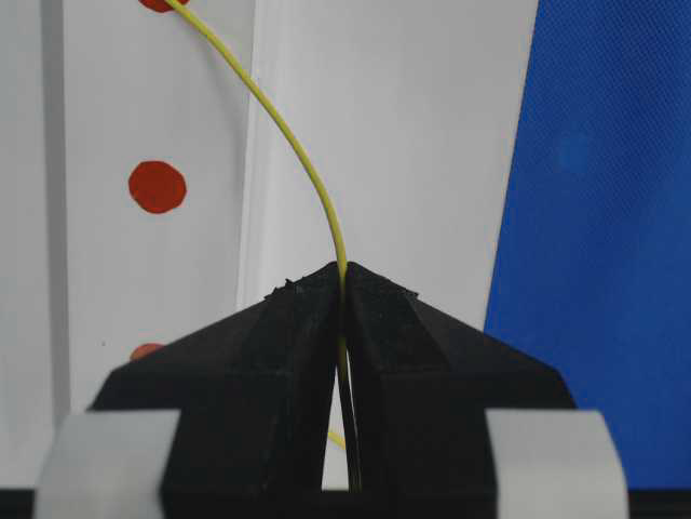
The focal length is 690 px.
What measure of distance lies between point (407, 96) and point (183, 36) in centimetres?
7.6

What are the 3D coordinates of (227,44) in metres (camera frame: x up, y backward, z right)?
(0.061, -0.201, -0.031)

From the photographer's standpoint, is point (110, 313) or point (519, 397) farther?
point (110, 313)

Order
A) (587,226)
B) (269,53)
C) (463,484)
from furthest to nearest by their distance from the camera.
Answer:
(587,226)
(269,53)
(463,484)

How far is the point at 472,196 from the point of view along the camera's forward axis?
0.241 metres

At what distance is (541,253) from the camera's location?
0.248 metres

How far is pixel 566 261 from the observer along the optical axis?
24.9 centimetres

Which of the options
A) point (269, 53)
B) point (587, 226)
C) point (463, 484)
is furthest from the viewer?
point (587, 226)

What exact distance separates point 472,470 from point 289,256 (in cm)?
18.5

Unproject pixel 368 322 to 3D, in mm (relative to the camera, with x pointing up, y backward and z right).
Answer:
(-11, -106, 5)

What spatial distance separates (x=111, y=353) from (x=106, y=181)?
0.192 ft

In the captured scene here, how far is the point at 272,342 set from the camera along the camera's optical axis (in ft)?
0.295

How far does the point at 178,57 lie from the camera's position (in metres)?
0.199

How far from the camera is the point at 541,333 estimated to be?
0.257 metres

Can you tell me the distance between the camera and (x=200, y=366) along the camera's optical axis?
0.079 metres

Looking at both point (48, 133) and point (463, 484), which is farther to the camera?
point (48, 133)

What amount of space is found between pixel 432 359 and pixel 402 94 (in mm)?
157

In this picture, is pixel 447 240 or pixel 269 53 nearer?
pixel 269 53

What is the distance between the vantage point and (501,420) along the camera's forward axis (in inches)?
2.71

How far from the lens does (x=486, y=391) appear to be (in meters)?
0.073

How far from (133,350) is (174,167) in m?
0.065

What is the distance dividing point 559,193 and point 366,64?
81mm

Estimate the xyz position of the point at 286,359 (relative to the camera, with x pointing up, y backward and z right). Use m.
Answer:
(-0.013, -0.082, -0.006)
